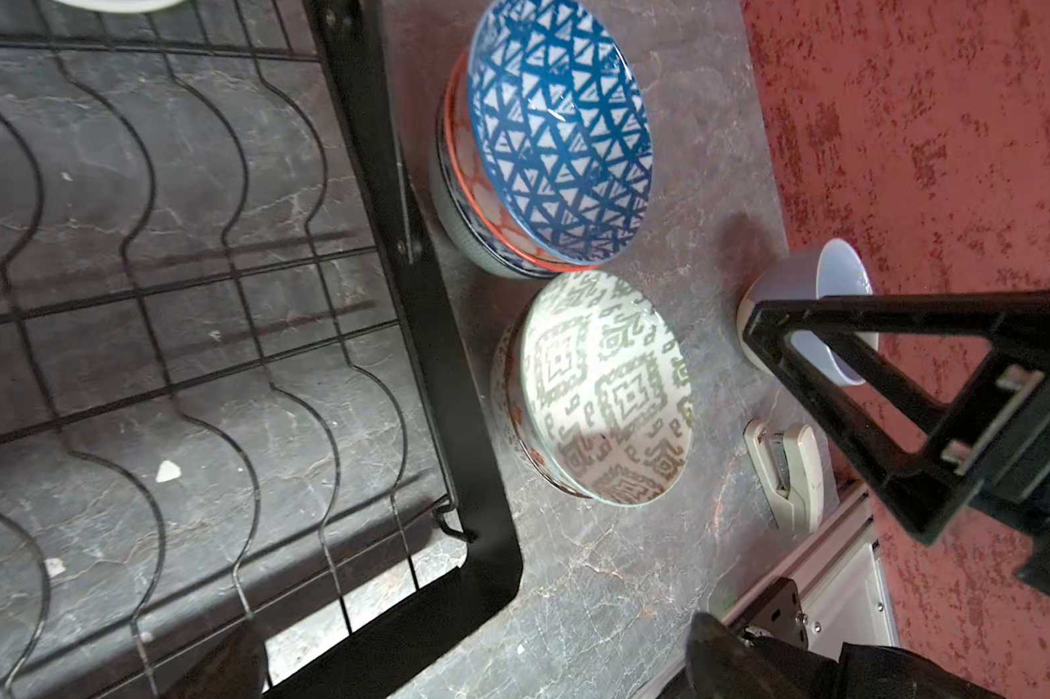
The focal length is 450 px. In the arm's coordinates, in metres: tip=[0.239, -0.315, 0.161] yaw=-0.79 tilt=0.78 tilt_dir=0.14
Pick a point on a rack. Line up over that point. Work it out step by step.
Rack: pixel (142, 282)
Going straight down, the gripper lands at: (317, 533)
Gap right in the picture: about -0.077 m
Gap up in the picture: about 0.106 m
Picture right, in the arm's axes = (cos(yaw), sin(yaw)) = (cos(-0.79), sin(-0.79)) = (0.704, -0.710)
Picture up, in the arm's axes = (-sin(yaw), cos(yaw)) = (0.710, 0.704)
Move = gap right * picture right + gap up * picture up = -0.077 * (0.704, -0.710) + 0.106 * (0.710, 0.704) = (0.021, 0.129) m
Target = tip + move = (0.239, -0.315) + (0.021, 0.129) = (0.260, -0.186) m
Distance to move = sqrt(0.021^2 + 0.129^2) = 0.131 m
Lined up to begin with (within 0.02 m)? 0.131 >= 0.02, so no
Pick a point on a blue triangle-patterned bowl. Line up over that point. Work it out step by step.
Blue triangle-patterned bowl: pixel (554, 94)
Going straight down, the gripper lands at: (317, 533)
Gap right in the picture: about 0.103 m
Gap up in the picture: about 0.219 m
Picture right, in the arm's axes = (cos(yaw), sin(yaw)) = (cos(-0.79), sin(-0.79)) = (0.704, -0.710)
Picture up, in the arm's axes = (-sin(yaw), cos(yaw)) = (0.710, 0.704)
Move = gap right * picture right + gap up * picture up = 0.103 * (0.704, -0.710) + 0.219 * (0.710, 0.704) = (0.228, 0.081) m
Target = tip + move = (0.239, -0.315) + (0.228, 0.081) = (0.467, -0.234) m
Distance to move = sqrt(0.228^2 + 0.081^2) = 0.242 m
Lined up to begin with (within 0.02 m)? 0.242 >= 0.02, so no
